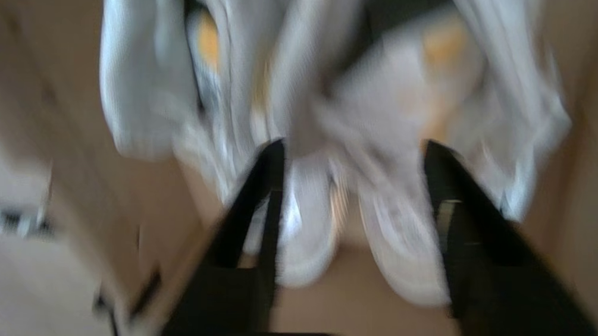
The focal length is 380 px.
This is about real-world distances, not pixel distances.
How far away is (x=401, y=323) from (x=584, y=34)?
227mm

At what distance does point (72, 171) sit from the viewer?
0.274m

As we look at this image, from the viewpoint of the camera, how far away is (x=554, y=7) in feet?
0.660

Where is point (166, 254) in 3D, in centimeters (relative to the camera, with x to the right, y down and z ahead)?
(-12.4, 8.1, 37.0)

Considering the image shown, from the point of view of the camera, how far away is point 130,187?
322 millimetres

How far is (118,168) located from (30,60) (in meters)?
0.099

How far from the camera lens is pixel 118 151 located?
1.006 ft

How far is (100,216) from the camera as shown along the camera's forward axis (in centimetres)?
29.9

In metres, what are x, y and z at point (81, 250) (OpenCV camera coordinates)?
(-0.161, 0.061, 0.294)

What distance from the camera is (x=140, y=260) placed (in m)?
0.340

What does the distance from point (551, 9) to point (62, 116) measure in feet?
1.006

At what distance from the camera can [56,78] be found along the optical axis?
0.254 m

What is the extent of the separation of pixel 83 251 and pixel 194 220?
0.120 metres

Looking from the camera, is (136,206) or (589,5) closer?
(589,5)

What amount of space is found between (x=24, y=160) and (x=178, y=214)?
153 mm

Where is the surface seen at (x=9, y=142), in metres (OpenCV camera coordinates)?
(-0.170, -0.015, 0.235)

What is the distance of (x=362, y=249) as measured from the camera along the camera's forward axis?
34.8cm

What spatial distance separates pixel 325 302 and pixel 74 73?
248 millimetres

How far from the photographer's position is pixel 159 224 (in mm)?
357
